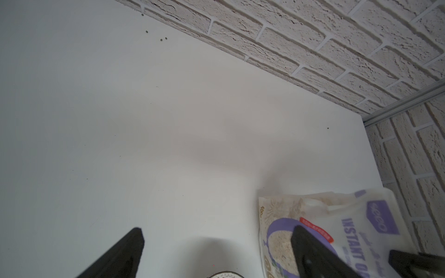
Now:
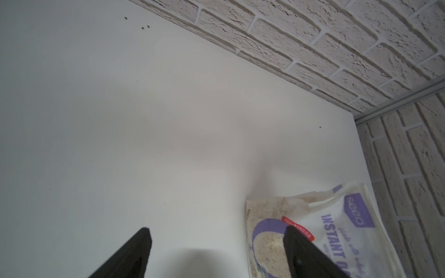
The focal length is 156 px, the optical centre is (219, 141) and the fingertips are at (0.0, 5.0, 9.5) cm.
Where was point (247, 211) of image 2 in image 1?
[260, 208]
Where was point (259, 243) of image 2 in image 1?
[274, 241]
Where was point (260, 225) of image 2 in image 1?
[276, 224]
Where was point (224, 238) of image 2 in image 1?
[237, 231]
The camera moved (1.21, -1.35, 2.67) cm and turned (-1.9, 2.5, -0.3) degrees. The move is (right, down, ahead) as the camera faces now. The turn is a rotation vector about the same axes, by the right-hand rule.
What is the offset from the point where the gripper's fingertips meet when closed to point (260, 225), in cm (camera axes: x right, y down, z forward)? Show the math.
Same point in image 1: (276, 224)
Lens distortion: small
Corrected for the turn = (276, 224) rotated by (1.9, -2.5, 0.3) degrees = (267, 217)
Parallax in y = 217 - 225 = -8 px, too small to triangulate
Depth by eye ≈ 25.5 cm
Right of the camera ≈ 6.7 cm
Down from the camera ≈ 12.9 cm
From the fingertips = (right, down, depth) - fingertips = (6.7, 12.9, 25.5) - (0.0, 5.0, 9.5) = (6.7, 7.9, 16.0) cm
Would the fingertips close on that exact spot? no
